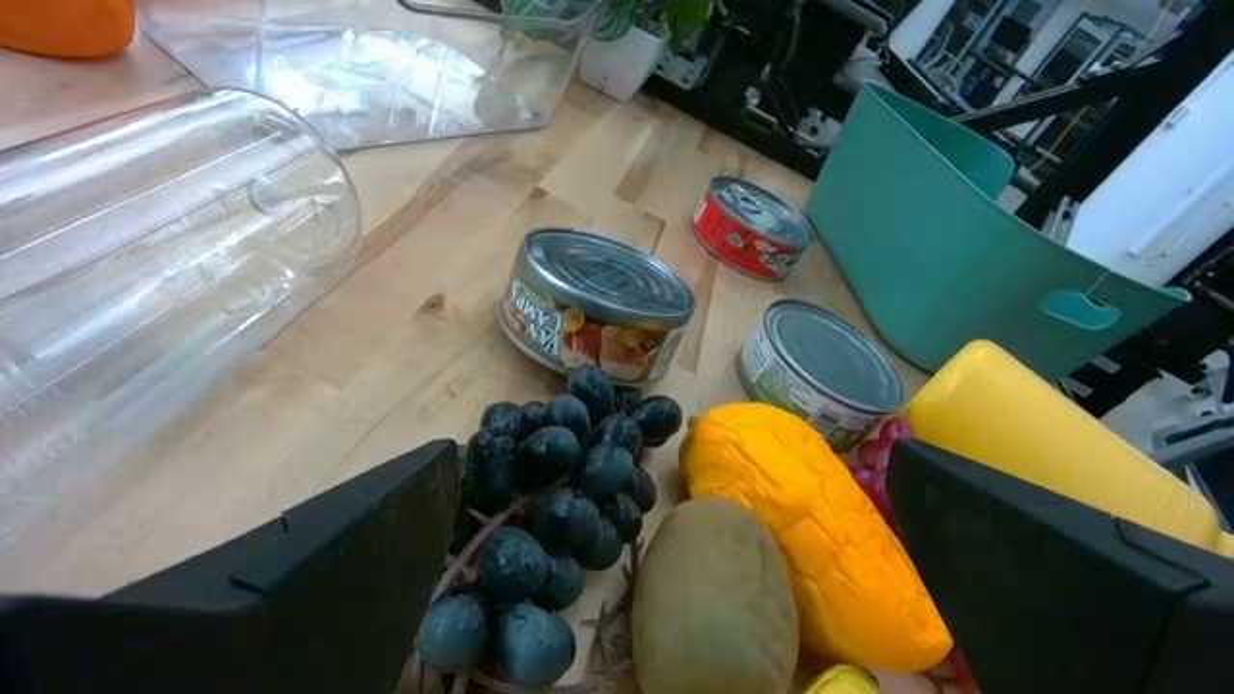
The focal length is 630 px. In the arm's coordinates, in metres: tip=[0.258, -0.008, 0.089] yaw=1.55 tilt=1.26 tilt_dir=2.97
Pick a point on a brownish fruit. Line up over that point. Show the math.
Brownish fruit: at (714, 590)
Where the gripper would land: (546, 638)
Offset right in the picture ≈ 0.046 m
Offset up in the picture ≈ 0.020 m
Picture right, in the arm's axes = (cos(yaw), sin(yaw)) = (cos(1.55), sin(1.55)) = (0.021, 1.000)
Picture up, in the arm's axes = (-sin(yaw), cos(yaw)) = (-1.000, 0.021)
Move = offset right × picture right + offset up × picture up = 0.046 × (0.021, 1.000) + 0.020 × (-1.000, 0.021) = (-0.019, 0.046) m
New position = tip + move = (0.258, -0.008) + (-0.019, 0.046) = (0.239, 0.038) m
Distance to move = √((-0.019)² + 0.046²) = 0.050 m
Already lined up (within 0.02 m)? 0.050 ≥ 0.02, so no
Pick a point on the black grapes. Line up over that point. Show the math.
Black grapes: at (560, 494)
Where the gripper would land: (546, 638)
Offset right in the picture ≈ -0.001 m
Offset up in the picture ≈ 0.043 m
Picture right, in the arm's axes = (cos(yaw), sin(yaw)) = (cos(1.55), sin(1.55)) = (0.021, 1.000)
Picture up, in the arm's axes = (-sin(yaw), cos(yaw)) = (-1.000, 0.021)
Move = offset right × picture right + offset up × picture up = -0.001 × (0.021, 1.000) + 0.043 × (-1.000, 0.021) = (-0.043, 0.000) m
New position = tip + move = (0.258, -0.008) + (-0.043, 0.000) = (0.215, -0.008) m
Distance to move = √((-0.043)² + 0.000²) = 0.043 m
Already lined up (within 0.02 m)? 0.043 ≥ 0.02, so no
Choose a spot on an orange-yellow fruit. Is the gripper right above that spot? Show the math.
Orange-yellow fruit: at (810, 523)
Where the gripper would land: (546, 638)
Offset right in the picture ≈ 0.087 m
Offset up in the picture ≈ 0.054 m
Picture right, in the arm's axes = (cos(yaw), sin(yaw)) = (cos(1.55), sin(1.55)) = (0.021, 1.000)
Picture up, in the arm's axes = (-sin(yaw), cos(yaw)) = (-1.000, 0.021)
Move = offset right × picture right + offset up × picture up = 0.087 × (0.021, 1.000) + 0.054 × (-1.000, 0.021) = (-0.052, 0.088) m
New position = tip + move = (0.258, -0.008) + (-0.052, 0.088) = (0.206, 0.080) m
Distance to move = √((-0.052)² + 0.088²) = 0.102 m
Lined up (within 0.02 m)? 0.102 ≥ 0.02, so no
